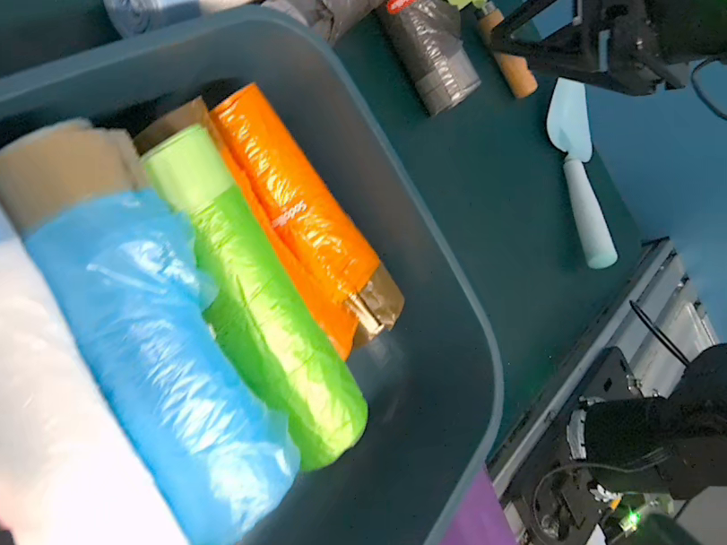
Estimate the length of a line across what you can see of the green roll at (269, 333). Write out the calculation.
True size ≈ 14.4 cm
Edges: (158, 145), (341, 454)
Size in the image = √((341 - 158)² + (454 - 145)²) = 359 px
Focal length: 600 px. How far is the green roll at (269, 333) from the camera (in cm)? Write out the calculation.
Distance = focal length · true size / size in the image = 600 · 14.4 / 359 = 24.1 cm
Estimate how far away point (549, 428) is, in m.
0.454
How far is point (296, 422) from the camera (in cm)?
25.5
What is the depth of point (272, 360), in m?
0.251
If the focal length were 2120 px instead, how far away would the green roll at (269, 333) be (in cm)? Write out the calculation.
Distance = focal length · true size / size in the image = 2120 · 14.4 / 359 = 85.0 cm
